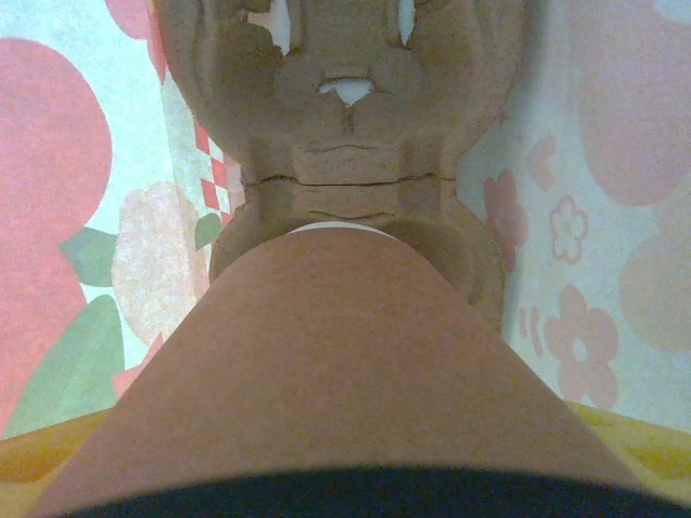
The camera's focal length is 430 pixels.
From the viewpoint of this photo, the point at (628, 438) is 70 mm away.
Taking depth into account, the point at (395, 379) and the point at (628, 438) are 55 mm apart.
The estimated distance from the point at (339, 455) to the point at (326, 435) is 2 mm.
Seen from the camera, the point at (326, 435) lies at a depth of 34 mm.
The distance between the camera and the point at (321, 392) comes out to 39 mm.
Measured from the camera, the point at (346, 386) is 39 mm away.
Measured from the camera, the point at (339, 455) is 33 mm away.
